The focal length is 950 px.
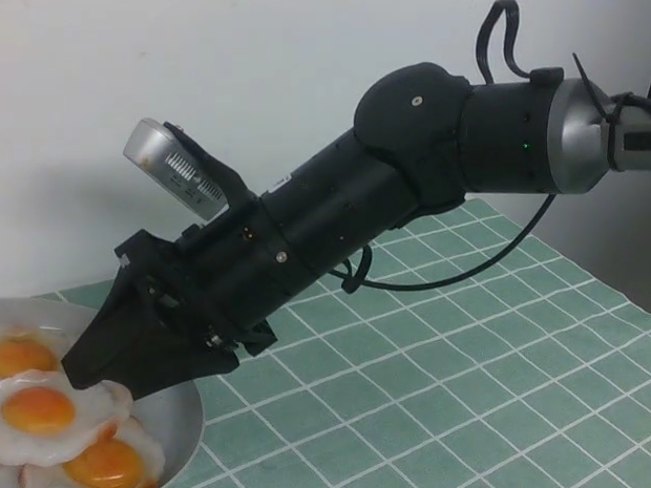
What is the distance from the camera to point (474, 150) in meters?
0.463

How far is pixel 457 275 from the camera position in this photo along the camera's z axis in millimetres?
798

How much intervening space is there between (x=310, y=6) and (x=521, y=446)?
0.337 metres

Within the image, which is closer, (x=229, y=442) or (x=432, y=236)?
(x=229, y=442)

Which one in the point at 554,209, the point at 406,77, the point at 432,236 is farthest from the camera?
the point at 554,209

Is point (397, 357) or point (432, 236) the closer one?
point (397, 357)

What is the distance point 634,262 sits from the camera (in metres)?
1.363

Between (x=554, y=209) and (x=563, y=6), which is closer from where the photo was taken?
(x=563, y=6)

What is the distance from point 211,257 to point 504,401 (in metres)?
0.286

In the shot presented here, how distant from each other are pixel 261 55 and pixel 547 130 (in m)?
0.281

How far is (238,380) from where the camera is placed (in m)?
0.620

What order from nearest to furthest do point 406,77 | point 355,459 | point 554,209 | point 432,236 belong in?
point 406,77, point 355,459, point 432,236, point 554,209

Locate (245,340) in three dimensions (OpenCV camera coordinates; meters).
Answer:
(-0.044, 0.053, 0.513)

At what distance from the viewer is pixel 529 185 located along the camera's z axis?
46.1 centimetres

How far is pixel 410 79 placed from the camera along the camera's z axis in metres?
0.483

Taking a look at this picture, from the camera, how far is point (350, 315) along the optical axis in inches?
28.58

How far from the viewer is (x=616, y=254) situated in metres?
1.304

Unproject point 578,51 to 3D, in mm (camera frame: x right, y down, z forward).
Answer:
(252, -191, 952)

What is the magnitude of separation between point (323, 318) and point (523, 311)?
0.638ft

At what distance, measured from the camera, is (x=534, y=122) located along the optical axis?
1.449 feet

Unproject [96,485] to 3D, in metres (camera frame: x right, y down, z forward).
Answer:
(-0.120, 0.126, 0.494)

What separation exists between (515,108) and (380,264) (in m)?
0.372

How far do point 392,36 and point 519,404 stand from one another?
300mm
